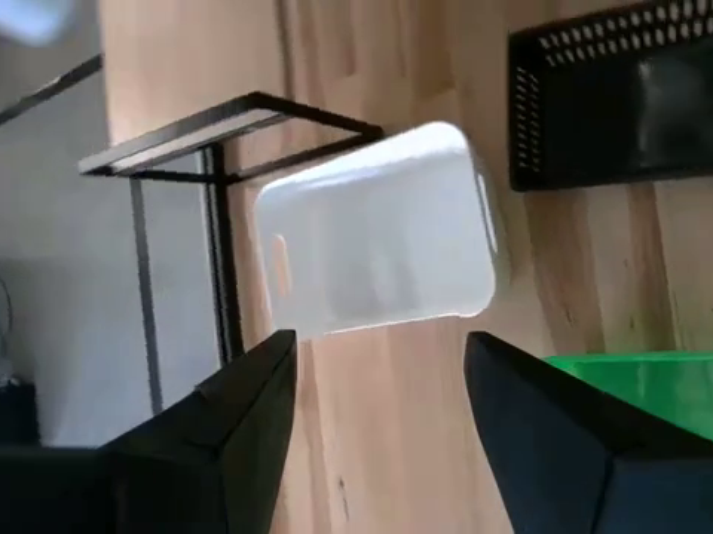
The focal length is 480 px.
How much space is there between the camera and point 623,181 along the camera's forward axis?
31.2 centimetres

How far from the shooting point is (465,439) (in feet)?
1.365

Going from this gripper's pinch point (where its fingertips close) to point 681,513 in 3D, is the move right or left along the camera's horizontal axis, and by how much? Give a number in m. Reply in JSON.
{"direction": "right", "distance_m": 0.026}

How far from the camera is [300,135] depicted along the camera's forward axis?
0.500 m

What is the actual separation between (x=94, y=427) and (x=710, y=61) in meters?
2.587

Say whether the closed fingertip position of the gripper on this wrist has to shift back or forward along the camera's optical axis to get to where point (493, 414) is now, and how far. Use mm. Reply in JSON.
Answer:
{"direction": "back", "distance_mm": 19}

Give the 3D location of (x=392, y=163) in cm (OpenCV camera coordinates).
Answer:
(3.1, -8.9, 41.9)

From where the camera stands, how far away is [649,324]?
13.67 inches

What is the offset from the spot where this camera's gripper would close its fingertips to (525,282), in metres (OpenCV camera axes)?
(0.128, -0.007, 0.281)

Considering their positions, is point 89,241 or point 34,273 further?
point 34,273

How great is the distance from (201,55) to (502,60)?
0.362 meters

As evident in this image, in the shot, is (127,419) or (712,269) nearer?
(712,269)

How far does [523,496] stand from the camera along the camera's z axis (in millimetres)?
81

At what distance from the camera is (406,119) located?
1.441 ft

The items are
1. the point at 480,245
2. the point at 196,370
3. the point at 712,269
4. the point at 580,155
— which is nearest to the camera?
the point at 712,269

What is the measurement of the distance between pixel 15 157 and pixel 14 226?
1.226ft

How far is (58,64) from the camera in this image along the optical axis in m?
2.346

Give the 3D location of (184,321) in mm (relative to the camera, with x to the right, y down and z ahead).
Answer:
(-688, 217, 1907)

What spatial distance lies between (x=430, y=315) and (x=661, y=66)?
9.94 inches

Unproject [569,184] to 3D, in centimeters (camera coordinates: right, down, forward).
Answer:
(14.6, -5.6, 33.1)

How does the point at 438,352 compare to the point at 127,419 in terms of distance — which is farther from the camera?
the point at 127,419

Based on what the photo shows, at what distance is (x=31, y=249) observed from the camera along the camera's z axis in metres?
2.501

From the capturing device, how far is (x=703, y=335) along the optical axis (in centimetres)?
33.2

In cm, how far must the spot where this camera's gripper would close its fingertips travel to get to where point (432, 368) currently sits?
33.4

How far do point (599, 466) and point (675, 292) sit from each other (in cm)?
33.8

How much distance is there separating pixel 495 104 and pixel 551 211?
100mm

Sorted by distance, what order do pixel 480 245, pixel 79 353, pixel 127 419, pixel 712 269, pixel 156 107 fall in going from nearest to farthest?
1. pixel 712 269
2. pixel 480 245
3. pixel 156 107
4. pixel 127 419
5. pixel 79 353
